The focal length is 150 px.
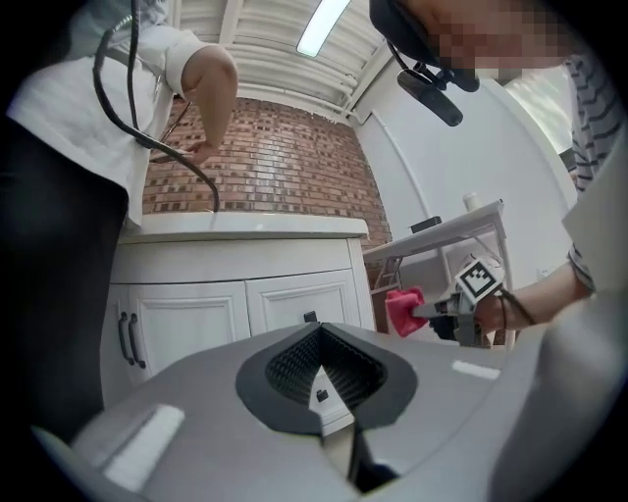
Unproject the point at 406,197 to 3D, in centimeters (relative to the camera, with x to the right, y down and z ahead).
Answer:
(78.4, -44.8, 111.5)

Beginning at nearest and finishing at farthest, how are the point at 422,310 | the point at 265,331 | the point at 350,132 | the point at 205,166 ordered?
the point at 422,310 → the point at 265,331 → the point at 205,166 → the point at 350,132

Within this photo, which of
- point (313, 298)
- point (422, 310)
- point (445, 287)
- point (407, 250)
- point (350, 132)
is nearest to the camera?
point (422, 310)

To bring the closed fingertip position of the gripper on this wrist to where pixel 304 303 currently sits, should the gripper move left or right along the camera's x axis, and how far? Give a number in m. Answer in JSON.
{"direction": "left", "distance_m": 0.034}

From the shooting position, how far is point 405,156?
105.6 centimetres

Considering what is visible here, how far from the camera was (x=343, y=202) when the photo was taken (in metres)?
1.132

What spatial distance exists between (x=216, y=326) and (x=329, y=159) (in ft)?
4.559

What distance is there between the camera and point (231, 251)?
1.036 ft

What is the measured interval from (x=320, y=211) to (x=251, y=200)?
0.460m

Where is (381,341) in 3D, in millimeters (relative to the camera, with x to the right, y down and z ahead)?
(38, 54, 74)

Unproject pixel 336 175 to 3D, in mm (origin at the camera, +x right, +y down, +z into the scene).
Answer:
(177, -627, 1173)

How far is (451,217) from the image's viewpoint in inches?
31.99

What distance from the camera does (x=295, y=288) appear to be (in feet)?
1.167

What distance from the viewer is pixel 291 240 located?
382 mm

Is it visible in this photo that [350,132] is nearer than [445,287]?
No

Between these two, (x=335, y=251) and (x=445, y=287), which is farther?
(x=445, y=287)

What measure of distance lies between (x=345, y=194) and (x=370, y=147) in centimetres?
78.4

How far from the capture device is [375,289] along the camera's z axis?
0.937 metres

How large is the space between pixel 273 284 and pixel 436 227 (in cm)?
55.8

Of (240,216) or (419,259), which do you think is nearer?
(240,216)

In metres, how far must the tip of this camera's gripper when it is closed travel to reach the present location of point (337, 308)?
0.304

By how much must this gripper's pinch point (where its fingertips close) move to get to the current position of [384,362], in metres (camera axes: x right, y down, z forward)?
(0.024, -0.001, -0.055)

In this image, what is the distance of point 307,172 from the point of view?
1060mm

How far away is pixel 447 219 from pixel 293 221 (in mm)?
1119

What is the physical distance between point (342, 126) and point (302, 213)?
4.618 feet

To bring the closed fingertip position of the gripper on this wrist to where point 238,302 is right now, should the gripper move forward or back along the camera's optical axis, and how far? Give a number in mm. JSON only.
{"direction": "forward", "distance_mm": 186}

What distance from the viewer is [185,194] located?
26.22 inches
